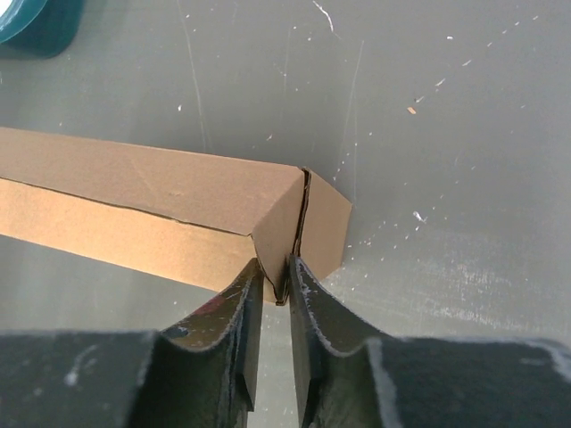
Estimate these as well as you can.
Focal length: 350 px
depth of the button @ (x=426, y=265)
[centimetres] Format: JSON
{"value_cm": null}
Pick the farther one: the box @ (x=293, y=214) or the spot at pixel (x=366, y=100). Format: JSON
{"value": "spot at pixel (x=366, y=100)"}
